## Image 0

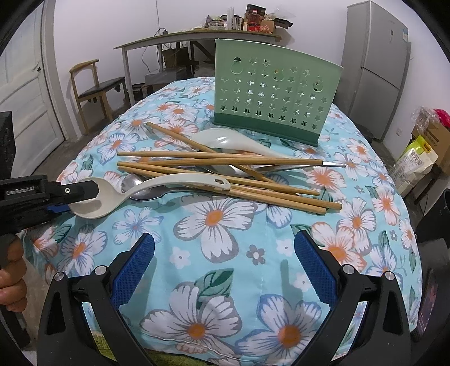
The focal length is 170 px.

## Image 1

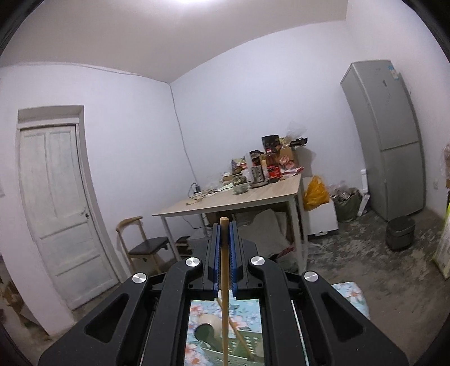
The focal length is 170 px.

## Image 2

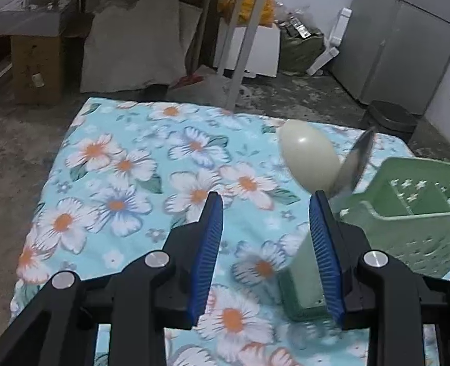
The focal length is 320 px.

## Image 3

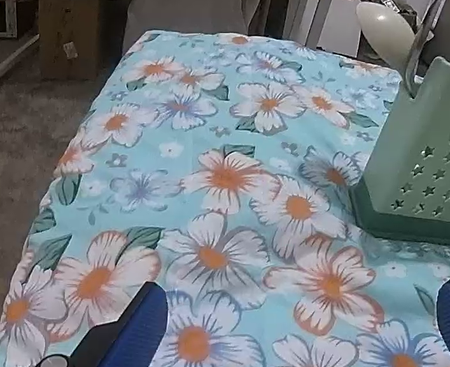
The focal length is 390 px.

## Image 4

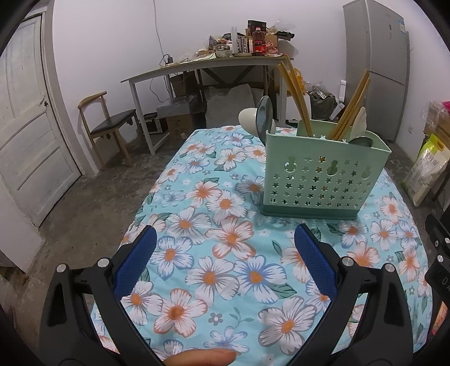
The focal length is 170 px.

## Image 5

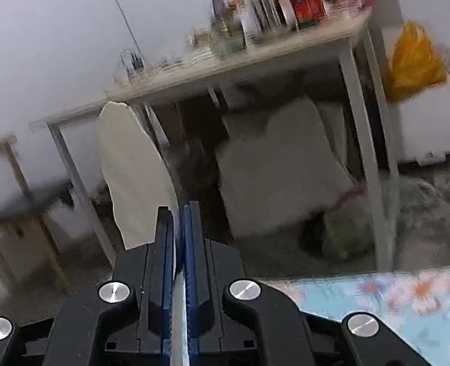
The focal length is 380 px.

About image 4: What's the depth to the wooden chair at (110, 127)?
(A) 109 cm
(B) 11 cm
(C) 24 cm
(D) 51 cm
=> (A)
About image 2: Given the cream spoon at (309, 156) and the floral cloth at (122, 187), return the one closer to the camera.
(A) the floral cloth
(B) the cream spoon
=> (B)
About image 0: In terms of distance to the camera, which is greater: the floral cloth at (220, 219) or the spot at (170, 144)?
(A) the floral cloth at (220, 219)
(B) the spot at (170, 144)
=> (B)
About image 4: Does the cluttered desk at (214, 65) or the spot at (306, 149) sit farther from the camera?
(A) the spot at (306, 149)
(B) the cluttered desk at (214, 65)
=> (B)
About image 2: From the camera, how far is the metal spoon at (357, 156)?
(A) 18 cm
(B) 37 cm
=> (A)
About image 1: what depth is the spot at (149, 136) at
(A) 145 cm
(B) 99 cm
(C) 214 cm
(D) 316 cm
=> (C)
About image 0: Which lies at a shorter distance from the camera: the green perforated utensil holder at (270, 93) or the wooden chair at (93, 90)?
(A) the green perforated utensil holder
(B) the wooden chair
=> (A)
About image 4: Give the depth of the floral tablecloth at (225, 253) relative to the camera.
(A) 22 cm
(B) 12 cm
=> (A)
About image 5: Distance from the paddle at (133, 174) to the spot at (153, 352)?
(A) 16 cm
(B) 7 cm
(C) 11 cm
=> (B)
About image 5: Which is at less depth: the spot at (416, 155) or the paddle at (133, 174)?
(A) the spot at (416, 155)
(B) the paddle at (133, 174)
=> (B)
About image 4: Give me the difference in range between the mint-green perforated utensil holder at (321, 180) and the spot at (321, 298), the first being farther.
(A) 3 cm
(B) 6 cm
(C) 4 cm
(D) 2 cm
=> (B)
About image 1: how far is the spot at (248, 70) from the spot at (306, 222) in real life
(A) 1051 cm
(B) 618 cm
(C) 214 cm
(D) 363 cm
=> (C)
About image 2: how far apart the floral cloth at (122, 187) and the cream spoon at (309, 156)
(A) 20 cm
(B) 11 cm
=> (A)
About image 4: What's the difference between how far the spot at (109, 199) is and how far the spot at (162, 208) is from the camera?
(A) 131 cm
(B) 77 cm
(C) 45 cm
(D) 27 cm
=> (B)
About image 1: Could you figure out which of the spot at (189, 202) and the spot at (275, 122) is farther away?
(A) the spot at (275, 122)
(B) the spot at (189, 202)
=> (A)
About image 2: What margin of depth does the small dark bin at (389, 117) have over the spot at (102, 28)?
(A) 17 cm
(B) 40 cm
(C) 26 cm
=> (C)
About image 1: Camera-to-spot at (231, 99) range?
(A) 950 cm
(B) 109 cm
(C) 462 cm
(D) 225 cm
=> (D)
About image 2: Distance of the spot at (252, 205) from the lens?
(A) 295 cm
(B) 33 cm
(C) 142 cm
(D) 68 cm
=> (B)
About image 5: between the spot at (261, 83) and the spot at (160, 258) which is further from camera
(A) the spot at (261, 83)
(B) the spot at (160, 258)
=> (A)
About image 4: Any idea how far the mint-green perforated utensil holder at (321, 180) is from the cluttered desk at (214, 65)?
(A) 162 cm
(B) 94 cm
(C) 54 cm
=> (B)
